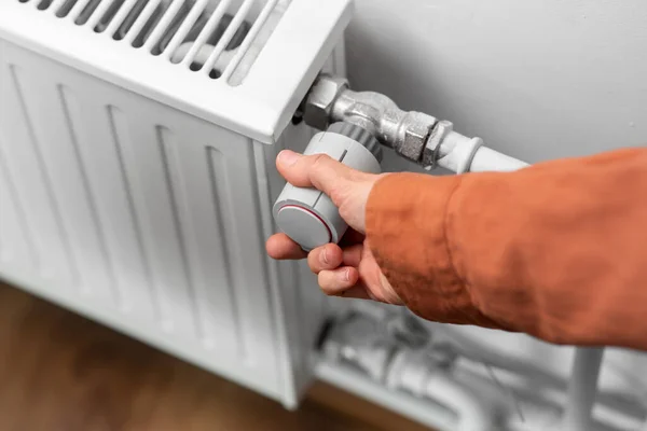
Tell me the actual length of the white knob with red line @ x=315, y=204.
Approximately 8.1cm.
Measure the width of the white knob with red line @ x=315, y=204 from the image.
I'd put it at 4.5cm.
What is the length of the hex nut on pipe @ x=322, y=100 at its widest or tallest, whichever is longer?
I make the hex nut on pipe @ x=322, y=100 about 3.6cm.
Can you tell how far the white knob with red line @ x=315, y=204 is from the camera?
Depth: 78.8cm.
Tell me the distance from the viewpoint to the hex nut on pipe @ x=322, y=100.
The camera is 84.8cm from the hex nut on pipe @ x=322, y=100.
